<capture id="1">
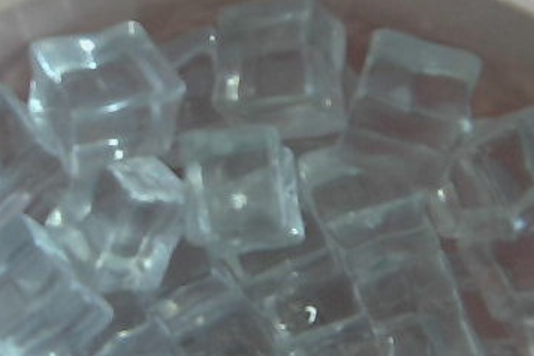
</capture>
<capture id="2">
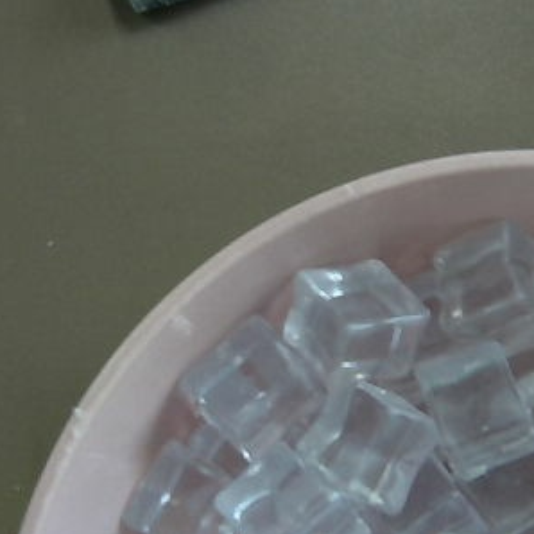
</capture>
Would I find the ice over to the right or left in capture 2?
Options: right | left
right
